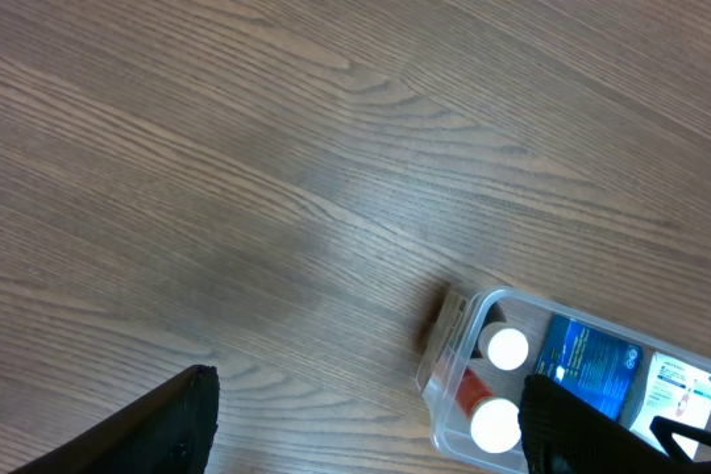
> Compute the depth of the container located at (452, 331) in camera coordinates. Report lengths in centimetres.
34.2
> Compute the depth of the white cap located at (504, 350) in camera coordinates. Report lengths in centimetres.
29.4
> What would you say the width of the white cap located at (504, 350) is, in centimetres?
3.3
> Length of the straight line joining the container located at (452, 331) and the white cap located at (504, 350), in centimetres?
5.5
